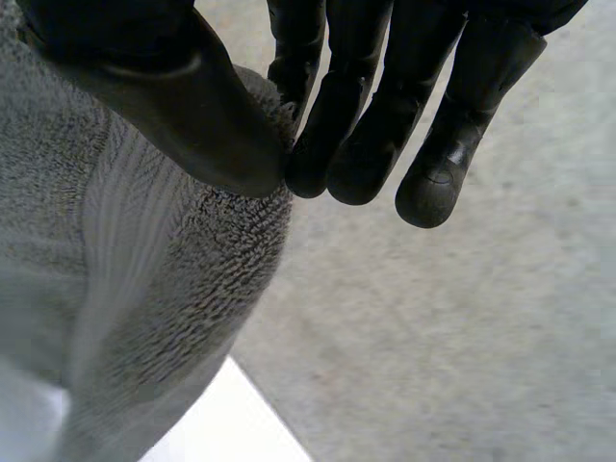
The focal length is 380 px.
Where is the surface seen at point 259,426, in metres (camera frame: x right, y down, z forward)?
(-0.078, 0.342, 0.648)

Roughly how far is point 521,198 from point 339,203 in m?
0.315

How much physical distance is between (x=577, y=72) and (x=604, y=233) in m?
0.276

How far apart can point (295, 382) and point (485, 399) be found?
1.106ft

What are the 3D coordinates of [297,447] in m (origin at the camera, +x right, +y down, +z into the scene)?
(-0.012, 0.406, 0.697)

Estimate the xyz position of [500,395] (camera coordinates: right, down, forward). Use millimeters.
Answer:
(338, 288, 647)

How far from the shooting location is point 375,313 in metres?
0.693

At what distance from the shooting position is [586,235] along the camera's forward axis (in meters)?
0.627

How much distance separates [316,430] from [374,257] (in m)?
0.345

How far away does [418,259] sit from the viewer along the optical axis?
2.234ft

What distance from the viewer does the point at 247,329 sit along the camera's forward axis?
743mm

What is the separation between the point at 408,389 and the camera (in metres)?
0.678

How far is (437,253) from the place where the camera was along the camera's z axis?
26.56 inches

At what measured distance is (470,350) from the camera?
65.9 centimetres

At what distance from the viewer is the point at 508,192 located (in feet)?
2.145

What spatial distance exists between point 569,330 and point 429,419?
0.920 ft

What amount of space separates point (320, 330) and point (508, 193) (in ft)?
1.363

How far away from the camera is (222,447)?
21.68 inches
